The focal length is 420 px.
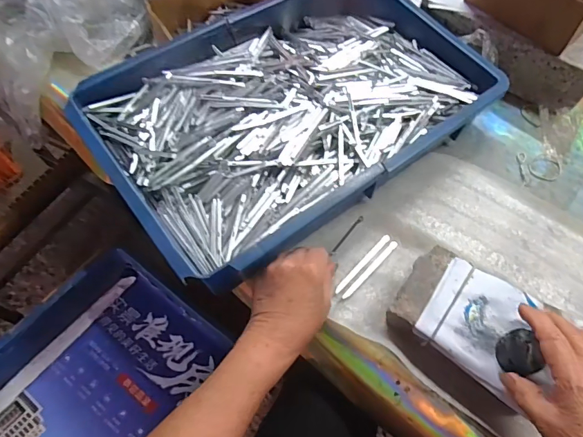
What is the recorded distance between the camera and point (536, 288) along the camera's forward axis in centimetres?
42.0

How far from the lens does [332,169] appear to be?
468 mm

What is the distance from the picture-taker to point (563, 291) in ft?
1.370

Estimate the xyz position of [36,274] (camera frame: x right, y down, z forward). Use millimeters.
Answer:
(-558, 124, 1001)

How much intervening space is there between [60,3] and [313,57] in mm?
328

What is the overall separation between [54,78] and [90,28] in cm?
8.6

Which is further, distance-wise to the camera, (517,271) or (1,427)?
(1,427)

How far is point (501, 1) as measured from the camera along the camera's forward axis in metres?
0.493

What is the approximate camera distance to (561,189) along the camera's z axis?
486 millimetres

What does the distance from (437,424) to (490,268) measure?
16.8 centimetres

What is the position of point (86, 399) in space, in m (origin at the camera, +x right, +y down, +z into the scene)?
(-0.291, 0.260, 0.639)

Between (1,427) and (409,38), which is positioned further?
(1,427)

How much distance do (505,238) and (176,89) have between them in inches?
16.27

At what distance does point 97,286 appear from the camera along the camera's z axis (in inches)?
27.40

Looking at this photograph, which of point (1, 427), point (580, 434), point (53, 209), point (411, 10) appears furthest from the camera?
point (53, 209)

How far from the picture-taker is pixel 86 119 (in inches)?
18.20

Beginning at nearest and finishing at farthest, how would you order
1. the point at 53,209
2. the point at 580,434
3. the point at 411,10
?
the point at 580,434
the point at 411,10
the point at 53,209

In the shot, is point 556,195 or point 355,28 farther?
point 355,28

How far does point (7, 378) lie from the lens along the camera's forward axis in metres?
0.637

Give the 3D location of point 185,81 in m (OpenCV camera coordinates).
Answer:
(-0.119, -0.157, 0.498)

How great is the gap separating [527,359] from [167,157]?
0.402 m

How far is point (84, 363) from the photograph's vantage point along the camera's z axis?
26.00 inches

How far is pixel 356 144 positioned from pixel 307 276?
0.593 feet
